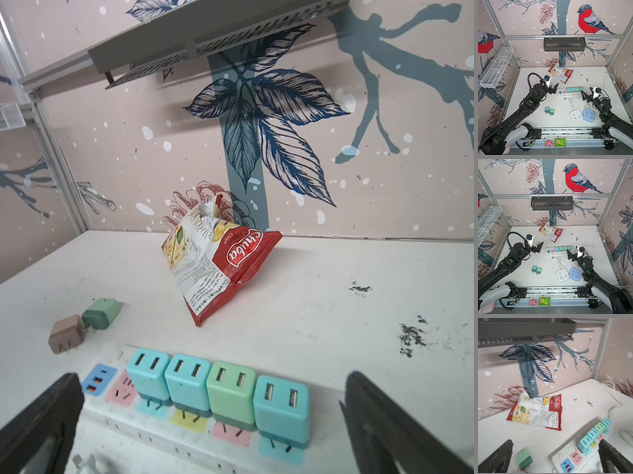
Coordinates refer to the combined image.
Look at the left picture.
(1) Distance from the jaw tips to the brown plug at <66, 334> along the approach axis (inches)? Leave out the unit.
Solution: 9.2
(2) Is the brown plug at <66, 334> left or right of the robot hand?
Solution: left
